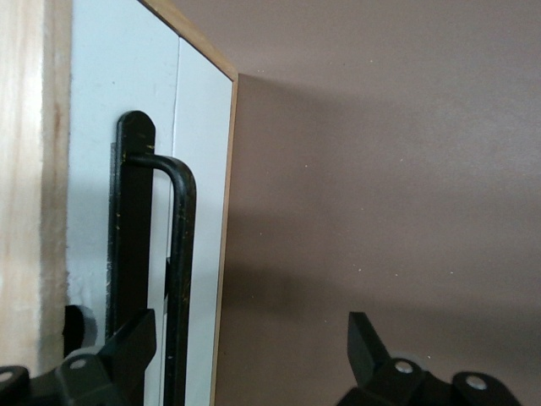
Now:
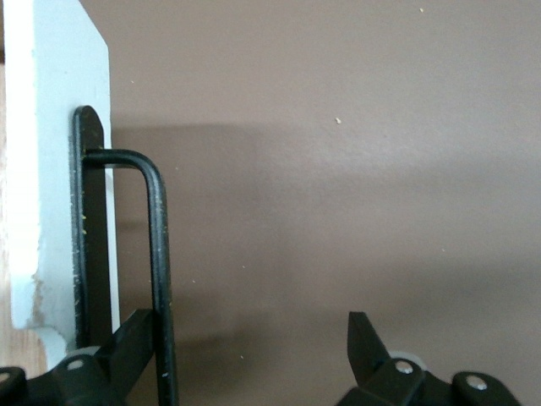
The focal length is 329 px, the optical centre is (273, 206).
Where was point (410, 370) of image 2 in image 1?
on the gripper
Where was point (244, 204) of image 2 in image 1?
[467, 209]
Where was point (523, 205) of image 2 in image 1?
out of view
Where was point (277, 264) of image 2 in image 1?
[490, 278]
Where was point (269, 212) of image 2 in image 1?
[494, 223]
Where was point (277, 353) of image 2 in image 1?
[468, 365]
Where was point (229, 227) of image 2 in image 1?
[445, 229]
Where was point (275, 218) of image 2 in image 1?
[499, 230]
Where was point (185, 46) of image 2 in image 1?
[436, 23]
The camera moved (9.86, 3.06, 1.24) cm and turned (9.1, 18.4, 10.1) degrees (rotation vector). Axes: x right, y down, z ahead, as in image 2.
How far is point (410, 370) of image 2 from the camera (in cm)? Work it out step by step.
Same point in image 1: it moves with the camera, so can't triangulate
Estimated depth ≈ 10.4 cm
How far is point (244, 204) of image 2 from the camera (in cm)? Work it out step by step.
Same point in image 1: (467, 209)
Lens distortion: small
With the camera's turn undone = (467, 209) rotated by (-9.1, -18.4, -10.1) degrees = (347, 237)
Disparity in x = 347 - 244 = 103 px
Pixels from centre = 347 - 273 = 74 px
Depth = (focal length * move right - pixels from centre * move ahead) / disparity = (329 * 9.86 - 74 * 1.24) / 103 = (3243.94 - 91.76) / 103 = 3152.18 / 103 = 30.6 cm
